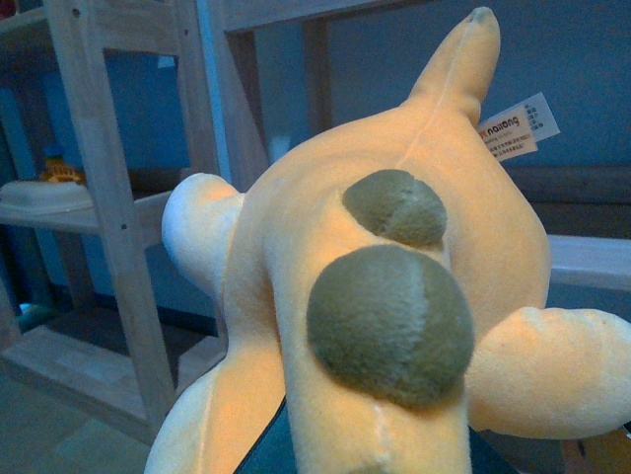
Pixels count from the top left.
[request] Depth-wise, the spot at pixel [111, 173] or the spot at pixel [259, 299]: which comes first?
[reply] spot at pixel [259, 299]
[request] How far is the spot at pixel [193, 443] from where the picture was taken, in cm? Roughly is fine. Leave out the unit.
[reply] 11
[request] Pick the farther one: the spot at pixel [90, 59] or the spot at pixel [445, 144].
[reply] spot at pixel [90, 59]
